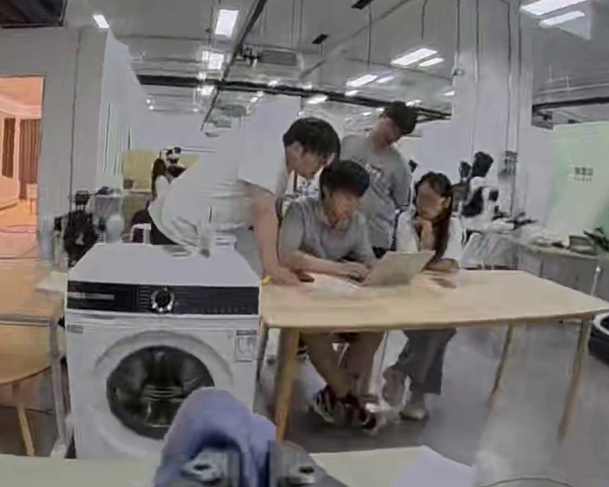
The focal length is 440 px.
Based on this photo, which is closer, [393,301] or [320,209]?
[393,301]

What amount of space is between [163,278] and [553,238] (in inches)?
174.31

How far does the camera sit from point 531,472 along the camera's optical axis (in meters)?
1.693

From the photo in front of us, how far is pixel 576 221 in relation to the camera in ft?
13.999

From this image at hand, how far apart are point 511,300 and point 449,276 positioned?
402 mm

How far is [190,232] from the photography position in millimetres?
1796

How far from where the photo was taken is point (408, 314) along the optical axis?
1.497m

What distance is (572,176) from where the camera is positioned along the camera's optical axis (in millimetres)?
4392

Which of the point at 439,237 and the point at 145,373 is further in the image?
the point at 439,237

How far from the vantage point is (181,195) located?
5.962ft

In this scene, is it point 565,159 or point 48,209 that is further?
point 48,209

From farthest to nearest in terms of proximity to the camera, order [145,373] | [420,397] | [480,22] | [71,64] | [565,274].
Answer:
1. [480,22]
2. [71,64]
3. [565,274]
4. [420,397]
5. [145,373]

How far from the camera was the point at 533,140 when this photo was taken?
21.124 ft

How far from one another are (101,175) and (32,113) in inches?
58.83

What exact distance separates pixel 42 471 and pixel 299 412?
5.240ft

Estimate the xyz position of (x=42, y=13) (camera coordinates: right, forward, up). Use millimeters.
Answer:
(-3301, 4548, 3035)

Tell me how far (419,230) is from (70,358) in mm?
1727

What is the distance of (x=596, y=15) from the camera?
6089mm

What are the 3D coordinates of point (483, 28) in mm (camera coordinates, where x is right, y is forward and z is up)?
(2735, 5830, 3179)

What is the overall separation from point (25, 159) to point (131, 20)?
4051 millimetres

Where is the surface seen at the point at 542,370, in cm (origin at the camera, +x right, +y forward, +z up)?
(175.1, 286.8, -90.1)

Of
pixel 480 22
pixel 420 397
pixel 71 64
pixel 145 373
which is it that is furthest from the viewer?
pixel 480 22

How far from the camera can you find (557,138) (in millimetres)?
4689
